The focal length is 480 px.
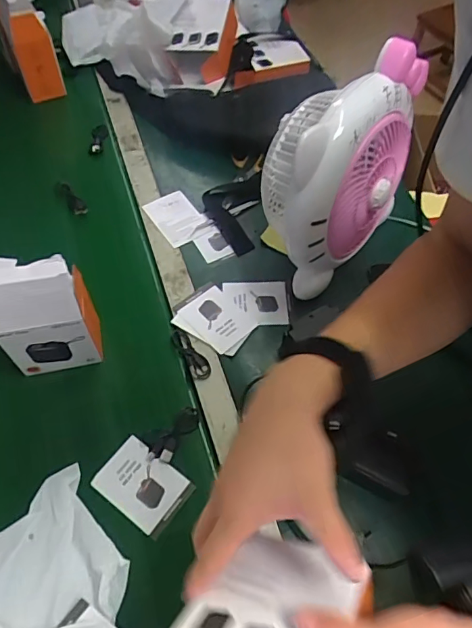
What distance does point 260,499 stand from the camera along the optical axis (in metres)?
0.31

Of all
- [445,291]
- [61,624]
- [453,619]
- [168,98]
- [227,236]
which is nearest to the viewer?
[453,619]

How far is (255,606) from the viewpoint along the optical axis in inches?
12.11

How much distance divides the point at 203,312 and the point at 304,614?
41.1cm

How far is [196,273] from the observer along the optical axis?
695 millimetres

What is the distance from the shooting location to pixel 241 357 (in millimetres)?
626

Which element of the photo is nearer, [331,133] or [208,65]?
[331,133]

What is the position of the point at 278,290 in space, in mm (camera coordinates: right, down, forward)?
(61, -34, 686)

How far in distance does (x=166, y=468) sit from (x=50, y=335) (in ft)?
0.67

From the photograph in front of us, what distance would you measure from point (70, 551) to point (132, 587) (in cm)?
7.6

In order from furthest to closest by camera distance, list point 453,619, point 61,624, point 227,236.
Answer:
point 227,236, point 61,624, point 453,619

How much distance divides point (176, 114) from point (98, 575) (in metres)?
0.69

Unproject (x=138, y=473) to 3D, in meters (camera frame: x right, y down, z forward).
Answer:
(-0.112, 0.185, 0.552)

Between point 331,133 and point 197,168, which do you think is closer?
point 331,133

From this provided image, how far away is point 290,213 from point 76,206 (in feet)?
1.22

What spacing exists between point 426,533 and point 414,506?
0.096 feet

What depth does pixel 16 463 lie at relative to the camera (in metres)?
0.73

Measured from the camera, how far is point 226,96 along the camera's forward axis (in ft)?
2.67

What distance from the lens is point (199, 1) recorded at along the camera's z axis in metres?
0.80

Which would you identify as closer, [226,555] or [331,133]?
[226,555]

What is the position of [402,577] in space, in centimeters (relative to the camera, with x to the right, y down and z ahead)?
(18.0, 28.6, 51.7)

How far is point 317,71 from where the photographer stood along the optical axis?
87.8cm

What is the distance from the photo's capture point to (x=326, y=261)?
617 mm
